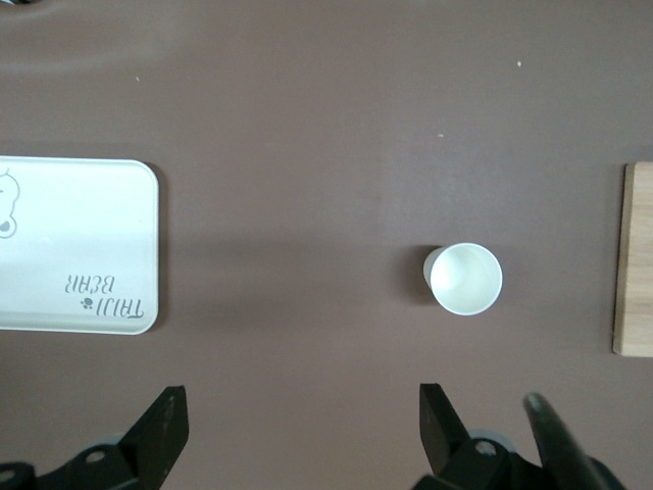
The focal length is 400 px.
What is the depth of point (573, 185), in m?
0.486
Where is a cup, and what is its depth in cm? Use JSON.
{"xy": [465, 280], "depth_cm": 48.5}
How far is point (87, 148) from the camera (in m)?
0.499
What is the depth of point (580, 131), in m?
0.481
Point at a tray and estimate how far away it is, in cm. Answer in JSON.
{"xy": [77, 245], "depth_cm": 50.5}
